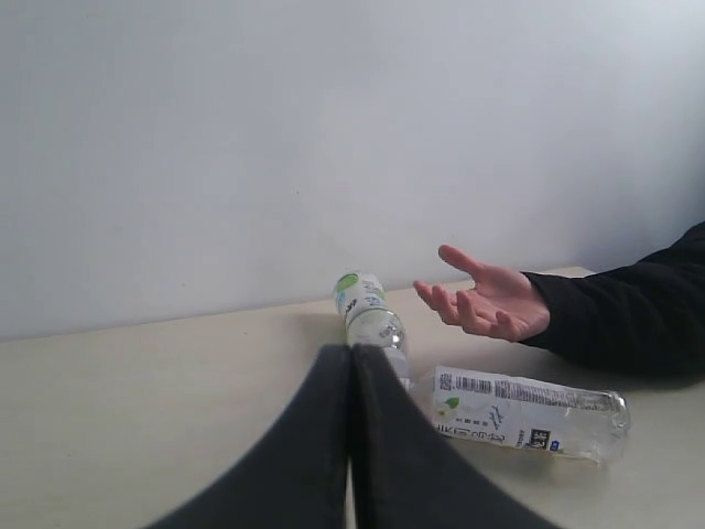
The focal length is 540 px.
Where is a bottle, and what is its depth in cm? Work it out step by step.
Position in the image: (492, 408)
Endpoints: (513, 447), (523, 378)
Size in pixels = √((523 - 513)² + (447 - 378)²) = 70 px
Actual size ≈ 6.1 cm
Depth = focal length · actual size / size in pixels = 540 · 6.1 / 70 = 47.1 cm
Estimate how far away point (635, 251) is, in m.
1.11
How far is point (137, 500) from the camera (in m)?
0.41
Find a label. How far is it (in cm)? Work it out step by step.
Position in the image: (358, 291)
Endpoints: (336, 305), (380, 285)
Size in pixels = √((380 - 336)² + (305 - 285)²) = 48 px
Actual size ≈ 6.5 cm
Depth = focal length · actual size / size in pixels = 540 · 6.5 / 48 = 73.1 cm
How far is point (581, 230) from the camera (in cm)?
102.3
